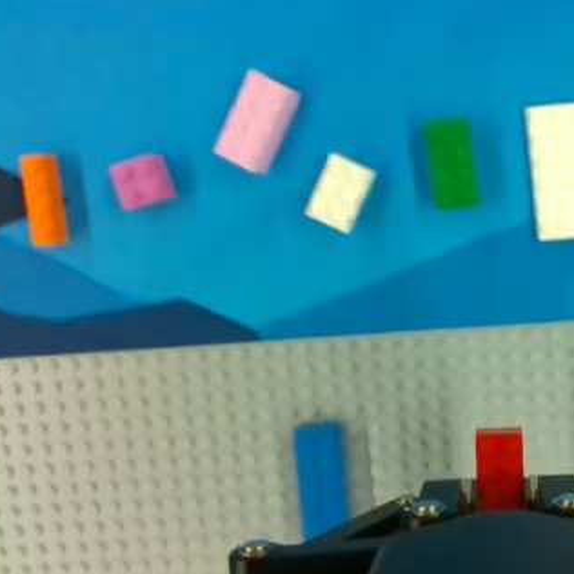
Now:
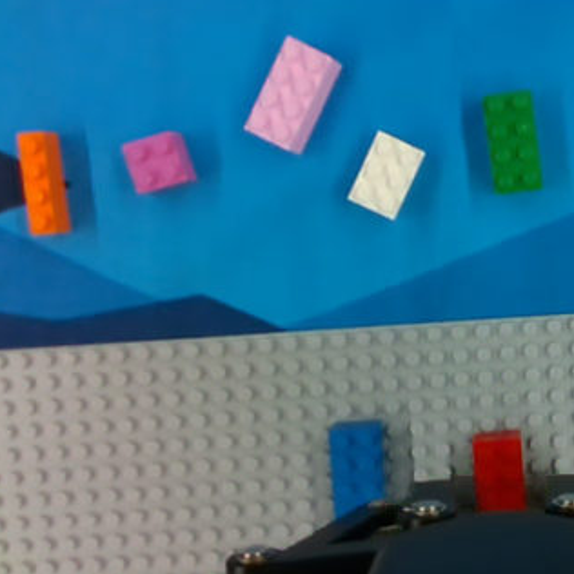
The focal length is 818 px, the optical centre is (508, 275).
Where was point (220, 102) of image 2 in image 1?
[196, 128]
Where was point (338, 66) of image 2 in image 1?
[297, 96]
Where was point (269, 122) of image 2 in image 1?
[236, 146]
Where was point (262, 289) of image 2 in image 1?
[232, 294]
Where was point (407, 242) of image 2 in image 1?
[360, 252]
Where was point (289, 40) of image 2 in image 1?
[252, 72]
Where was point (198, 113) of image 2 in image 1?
[177, 138]
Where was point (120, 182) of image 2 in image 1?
[109, 199]
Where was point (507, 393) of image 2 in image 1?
[452, 397]
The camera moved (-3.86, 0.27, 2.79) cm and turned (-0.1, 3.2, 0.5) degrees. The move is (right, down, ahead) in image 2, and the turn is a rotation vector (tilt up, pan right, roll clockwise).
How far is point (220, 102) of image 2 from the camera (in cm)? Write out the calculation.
Same point in image 1: (196, 128)
Lens distortion: small
With the camera's turn undone = (196, 128) rotated by (0.1, -3.2, -0.5) degrees = (141, 126)
Shift in x = 141 - 220 = -79 px
Pixels from centre = 141 - 508 = -367 px
Depth = (focal length * move right - pixels from centre * move ahead) / shift = (818 * (-3.86) - (-367) * 2.79) / (-79) = (-3157.48 - (-1023.93)) / (-79) = -2133.55 / (-79) = 27.0 cm
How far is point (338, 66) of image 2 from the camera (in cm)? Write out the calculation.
Same point in image 1: (297, 96)
Lens distortion: small
With the camera's turn undone = (297, 96) rotated by (0.1, -3.2, -0.5) degrees = (246, 94)
Shift in x = 246 - 338 = -92 px
Pixels from centre = 246 - 508 = -262 px
Depth = (focal length * move right - pixels from centre * move ahead) / shift = (818 * (-3.86) - (-262) * 2.79) / (-92) = (-3157.48 - (-730.98)) / (-92) = -2426.5 / (-92) = 26.4 cm
